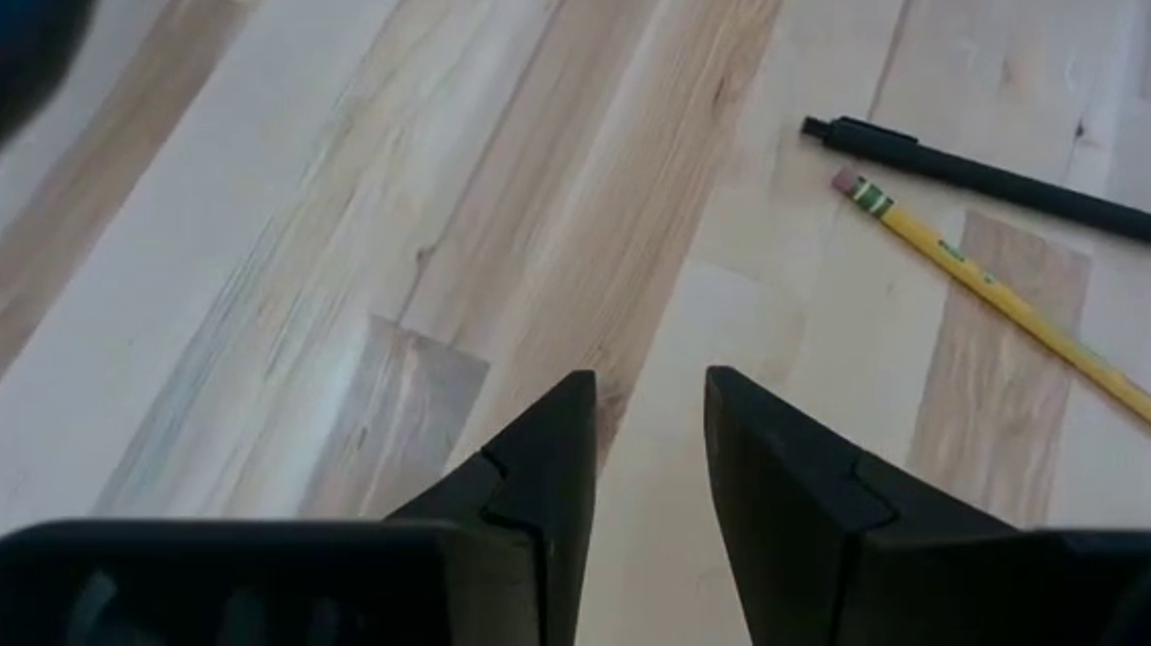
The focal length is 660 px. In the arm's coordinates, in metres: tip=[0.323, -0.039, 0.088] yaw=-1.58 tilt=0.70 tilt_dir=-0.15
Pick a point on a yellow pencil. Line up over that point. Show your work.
Yellow pencil: at (1040, 321)
Spot straight below the gripper: (595, 456)
Gap right in the image ≈ 0.149 m
Gap up in the image ≈ 0.043 m
Image right, in the arm's axes = (cos(yaw), sin(yaw)) = (cos(-1.58), sin(-1.58)) = (-0.009, -1.000)
Image up, in the arm's axes = (-sin(yaw), cos(yaw)) = (1.000, -0.009)
Move = gap right * image right + gap up * image up = 0.149 * (-0.009, -1.000) + 0.043 * (1.000, -0.009) = (0.042, -0.149) m
New position = tip + move = (0.323, -0.039) + (0.042, -0.149) = (0.365, -0.188) m
Length of the move = sqrt(0.042^2 + (-0.149)^2) = 0.155 m
Lined up already (within 0.02 m)? 0.155 >= 0.02, so no
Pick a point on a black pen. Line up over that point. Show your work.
Black pen: at (997, 179)
Spot straight below the gripper: (595, 456)
Gap right in the image ≈ 0.139 m
Gap up in the image ≈ 0.092 m
Image right, in the arm's axes = (cos(yaw), sin(yaw)) = (cos(-1.58), sin(-1.58)) = (-0.009, -1.000)
Image up, in the arm's axes = (-sin(yaw), cos(yaw)) = (1.000, -0.009)
Move = gap right * image right + gap up * image up = 0.139 * (-0.009, -1.000) + 0.092 * (1.000, -0.009) = (0.091, -0.140) m
New position = tip + move = (0.323, -0.039) + (0.091, -0.140) = (0.414, -0.179) m
Length of the move = sqrt(0.091^2 + (-0.140)^2) = 0.167 m
Lined up already (within 0.02 m)? 0.167 >= 0.02, so no
